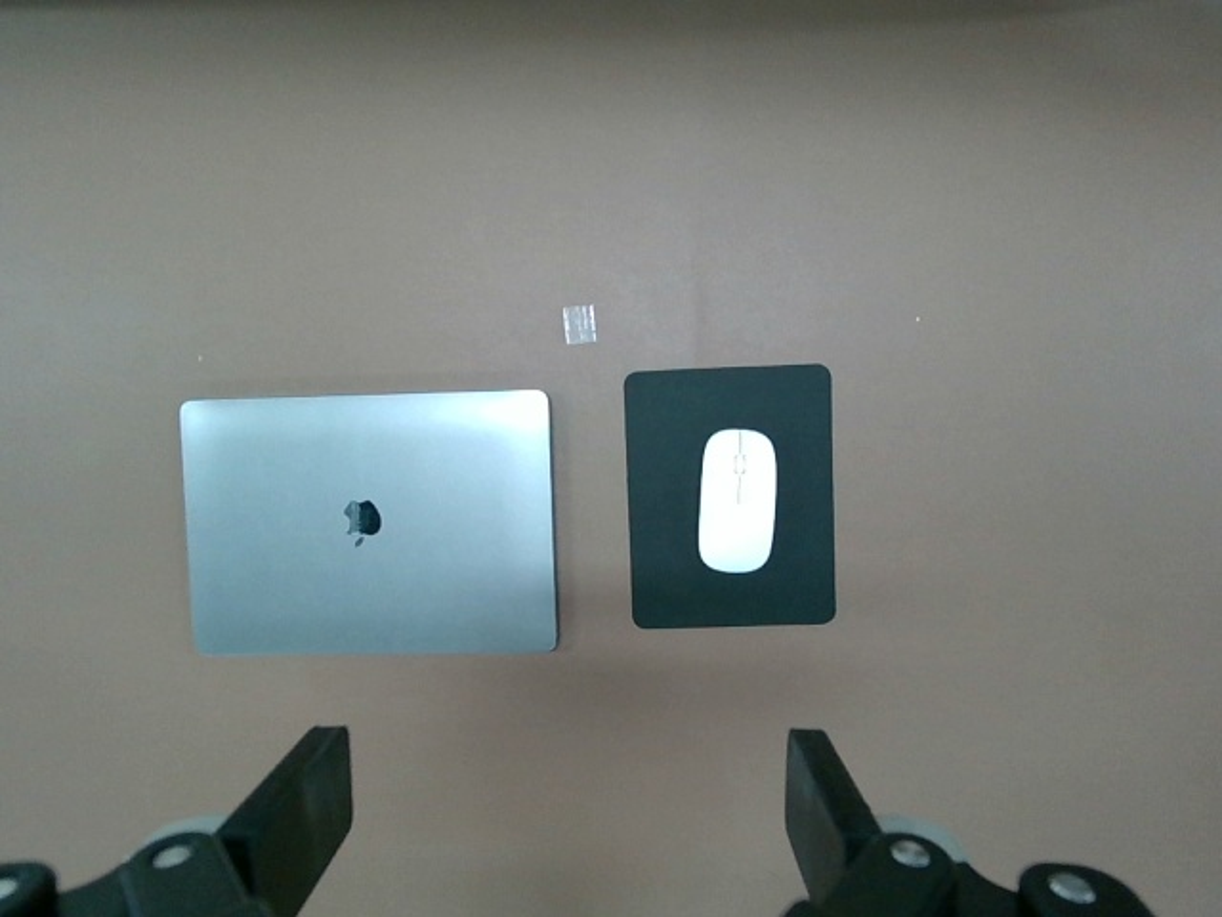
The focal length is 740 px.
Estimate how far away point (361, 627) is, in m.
0.603
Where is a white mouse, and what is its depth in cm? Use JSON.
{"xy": [739, 457], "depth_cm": 58.8}
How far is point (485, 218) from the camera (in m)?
0.587
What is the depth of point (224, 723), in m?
0.624
